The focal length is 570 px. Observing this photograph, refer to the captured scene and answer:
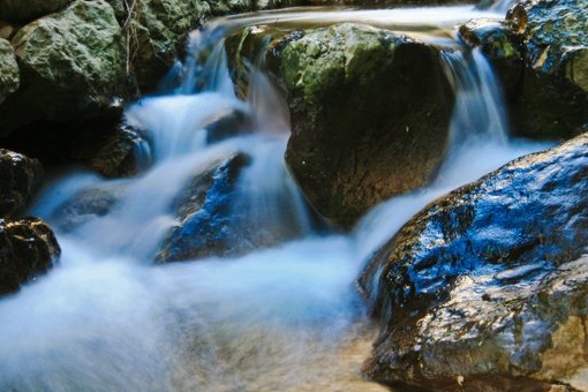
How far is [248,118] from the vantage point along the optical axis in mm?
5271

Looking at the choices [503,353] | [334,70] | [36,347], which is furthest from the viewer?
[334,70]

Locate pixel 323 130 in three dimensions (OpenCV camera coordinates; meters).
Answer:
(0.21, -0.48, 4.22)

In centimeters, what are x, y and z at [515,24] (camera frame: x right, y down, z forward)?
(181, -140, 474)

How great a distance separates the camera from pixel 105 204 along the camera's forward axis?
4625 mm

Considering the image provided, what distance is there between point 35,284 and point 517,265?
298 centimetres

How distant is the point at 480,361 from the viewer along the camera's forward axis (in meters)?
2.51

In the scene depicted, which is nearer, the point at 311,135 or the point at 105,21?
the point at 311,135

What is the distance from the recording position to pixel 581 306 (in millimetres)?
2449

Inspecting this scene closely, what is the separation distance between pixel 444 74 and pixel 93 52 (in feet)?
9.48

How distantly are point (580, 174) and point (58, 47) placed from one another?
3770 millimetres

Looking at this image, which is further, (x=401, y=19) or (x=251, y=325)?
(x=401, y=19)

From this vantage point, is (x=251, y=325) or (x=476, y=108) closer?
(x=251, y=325)

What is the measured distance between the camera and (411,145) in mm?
4311

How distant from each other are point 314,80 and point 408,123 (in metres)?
0.78

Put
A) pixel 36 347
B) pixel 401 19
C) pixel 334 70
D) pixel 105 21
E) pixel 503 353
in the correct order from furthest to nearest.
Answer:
pixel 401 19, pixel 105 21, pixel 334 70, pixel 36 347, pixel 503 353

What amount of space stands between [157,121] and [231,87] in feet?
2.65

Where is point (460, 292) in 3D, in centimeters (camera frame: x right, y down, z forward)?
(84, 49, 287)

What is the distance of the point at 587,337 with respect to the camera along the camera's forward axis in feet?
7.84

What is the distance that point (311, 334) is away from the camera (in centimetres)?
321

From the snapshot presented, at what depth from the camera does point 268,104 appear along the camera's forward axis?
16.9 feet

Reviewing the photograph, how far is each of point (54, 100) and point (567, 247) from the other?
149 inches

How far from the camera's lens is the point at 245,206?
4.44m
